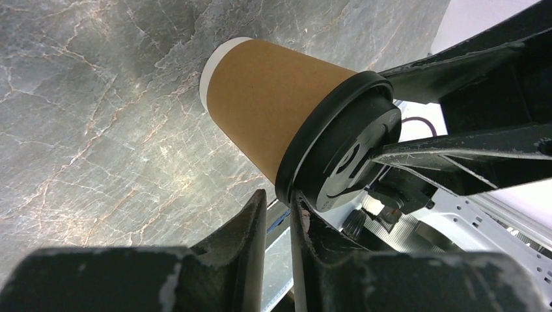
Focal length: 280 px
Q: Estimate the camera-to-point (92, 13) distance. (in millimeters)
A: approximately 119 mm
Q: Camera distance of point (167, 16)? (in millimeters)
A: approximately 143 mm
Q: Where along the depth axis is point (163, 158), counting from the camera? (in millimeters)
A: approximately 194 mm
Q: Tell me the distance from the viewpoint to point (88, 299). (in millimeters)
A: approximately 30 mm
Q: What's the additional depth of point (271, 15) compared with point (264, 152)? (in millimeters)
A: approximately 52 mm
